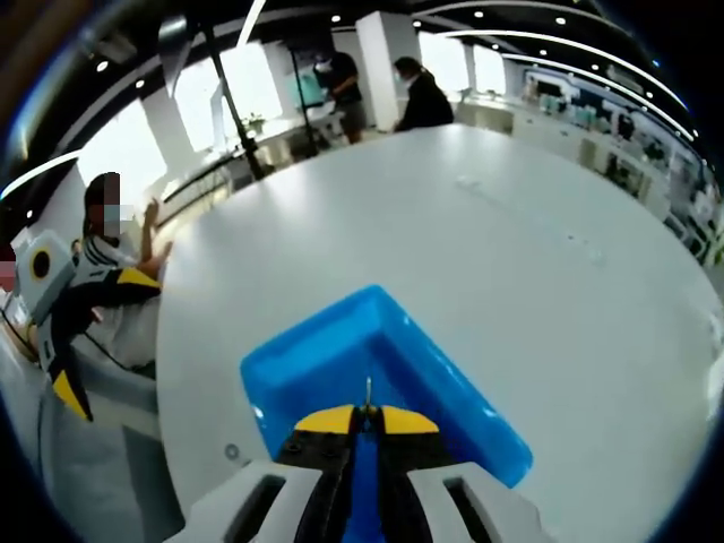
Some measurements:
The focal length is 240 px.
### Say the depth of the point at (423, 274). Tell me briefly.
I'd say 0.256 m.

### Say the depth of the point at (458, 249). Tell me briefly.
I'd say 0.275 m.

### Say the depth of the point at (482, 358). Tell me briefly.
I'd say 0.182 m.

